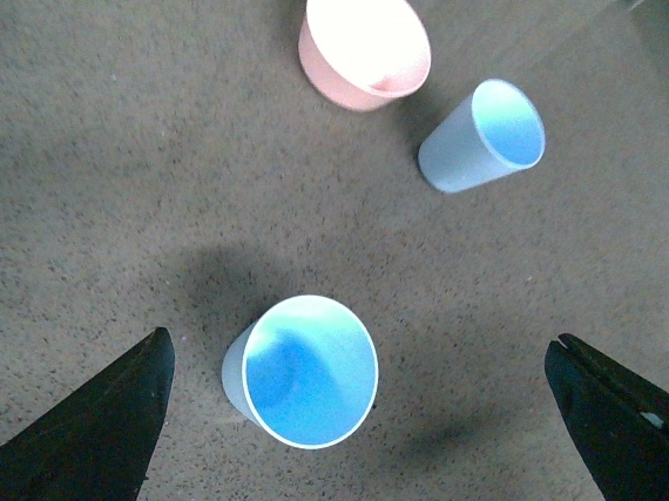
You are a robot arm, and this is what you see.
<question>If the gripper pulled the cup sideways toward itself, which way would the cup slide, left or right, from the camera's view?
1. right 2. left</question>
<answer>2. left</answer>
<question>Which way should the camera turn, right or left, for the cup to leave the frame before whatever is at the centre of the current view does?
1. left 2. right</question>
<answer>1. left</answer>
